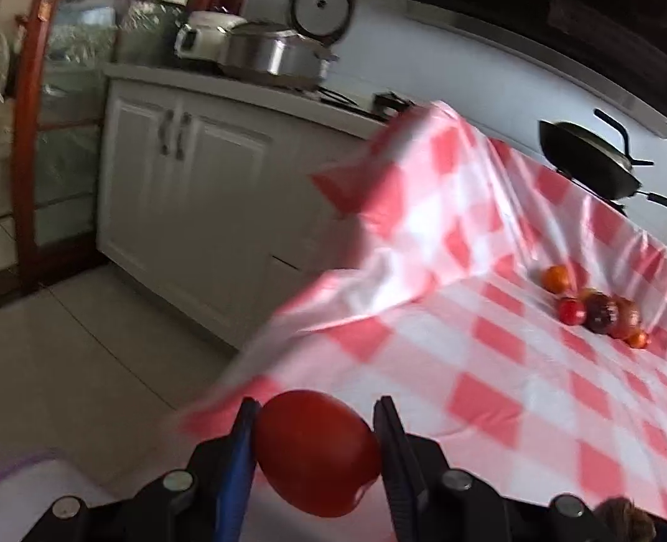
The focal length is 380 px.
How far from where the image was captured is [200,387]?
3.140 ft

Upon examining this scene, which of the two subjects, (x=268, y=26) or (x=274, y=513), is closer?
(x=274, y=513)

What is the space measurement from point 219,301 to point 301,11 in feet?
3.238

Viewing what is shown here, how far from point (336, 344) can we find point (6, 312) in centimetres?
127.7

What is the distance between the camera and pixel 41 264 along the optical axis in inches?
42.75

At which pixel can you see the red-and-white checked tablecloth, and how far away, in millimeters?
(539,391), 267 millimeters

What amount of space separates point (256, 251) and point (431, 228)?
1.962 feet

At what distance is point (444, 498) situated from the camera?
0.068 m

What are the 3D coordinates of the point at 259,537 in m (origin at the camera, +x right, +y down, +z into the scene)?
(-0.028, 0.101, 0.118)

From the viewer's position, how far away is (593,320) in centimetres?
43.8

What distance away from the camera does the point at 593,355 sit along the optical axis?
0.375 metres

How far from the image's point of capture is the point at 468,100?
106.3 centimetres

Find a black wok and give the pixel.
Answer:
[592,167]

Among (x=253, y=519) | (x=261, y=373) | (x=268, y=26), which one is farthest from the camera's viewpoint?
(x=268, y=26)

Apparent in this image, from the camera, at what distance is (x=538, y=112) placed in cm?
98.0

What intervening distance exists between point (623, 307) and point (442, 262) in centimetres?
33.9

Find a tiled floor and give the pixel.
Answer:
[10,366]

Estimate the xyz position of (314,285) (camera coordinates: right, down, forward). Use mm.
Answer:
(-13, 10, 258)

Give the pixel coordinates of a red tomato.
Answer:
[318, 453]

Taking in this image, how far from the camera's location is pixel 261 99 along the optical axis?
741 mm

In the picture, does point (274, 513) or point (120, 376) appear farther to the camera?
point (120, 376)
